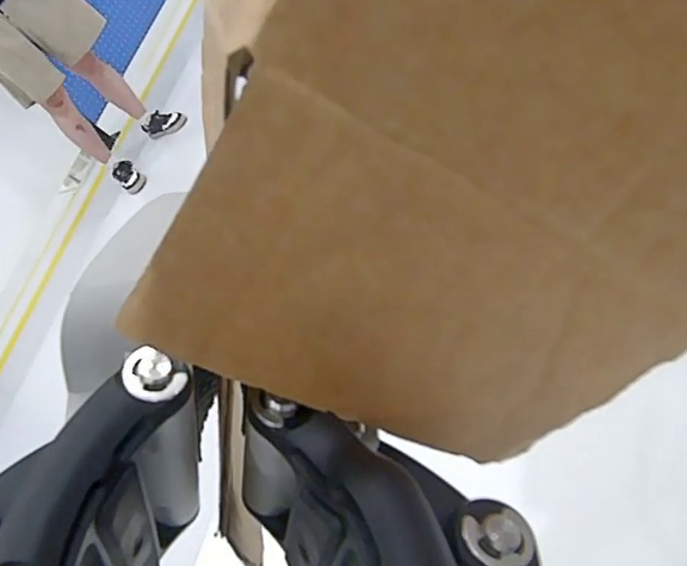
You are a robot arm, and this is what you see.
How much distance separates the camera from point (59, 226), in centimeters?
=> It's about 268.1 centimeters away.
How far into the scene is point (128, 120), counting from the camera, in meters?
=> Estimated at 2.869 meters.
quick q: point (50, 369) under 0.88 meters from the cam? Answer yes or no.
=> no
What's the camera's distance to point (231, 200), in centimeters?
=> Maybe 6.5 centimeters.
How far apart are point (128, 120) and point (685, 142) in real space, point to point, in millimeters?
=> Roughly 3152 millimeters in a straight line.
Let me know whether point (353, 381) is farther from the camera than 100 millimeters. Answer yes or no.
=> no
